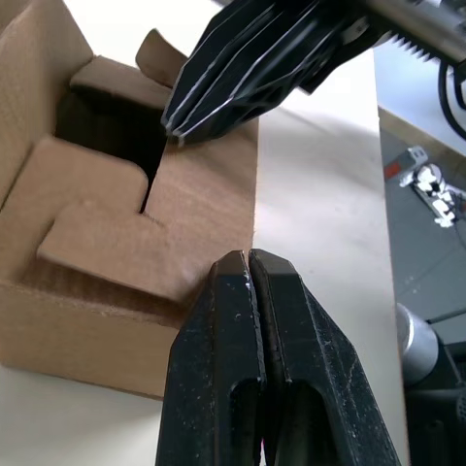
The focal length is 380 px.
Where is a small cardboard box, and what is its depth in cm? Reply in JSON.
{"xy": [99, 223], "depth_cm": 8.9}
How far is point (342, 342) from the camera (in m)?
0.064
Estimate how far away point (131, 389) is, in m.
0.130
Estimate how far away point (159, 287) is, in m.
0.087
